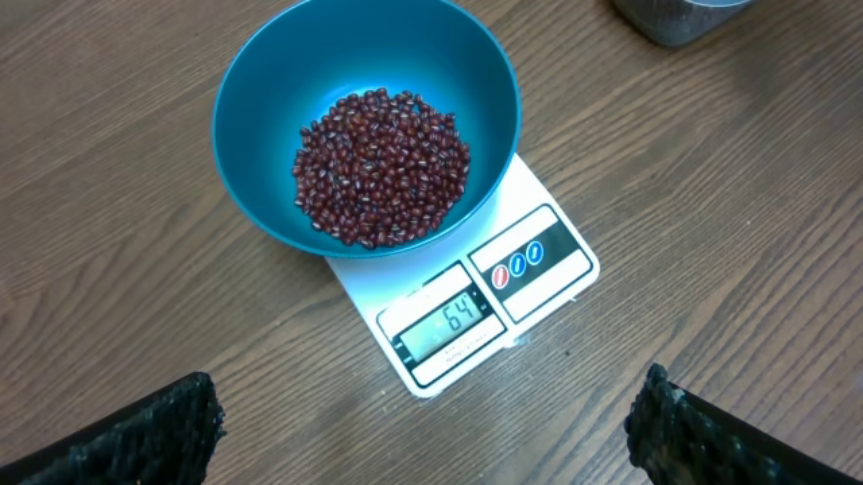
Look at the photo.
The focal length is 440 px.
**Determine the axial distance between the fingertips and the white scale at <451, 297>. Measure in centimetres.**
17.4 centimetres

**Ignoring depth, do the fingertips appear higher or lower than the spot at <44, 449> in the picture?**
Higher

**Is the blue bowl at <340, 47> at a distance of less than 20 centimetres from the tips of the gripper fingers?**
No

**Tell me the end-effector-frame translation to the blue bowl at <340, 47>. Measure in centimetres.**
6.1 centimetres to the left, 6.2 centimetres up and 24.3 centimetres forward

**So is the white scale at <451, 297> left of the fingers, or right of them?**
Right

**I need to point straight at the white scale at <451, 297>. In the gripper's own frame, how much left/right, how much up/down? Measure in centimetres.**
1.2 centimetres to the right and 8.7 centimetres down

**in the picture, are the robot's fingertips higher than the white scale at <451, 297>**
No

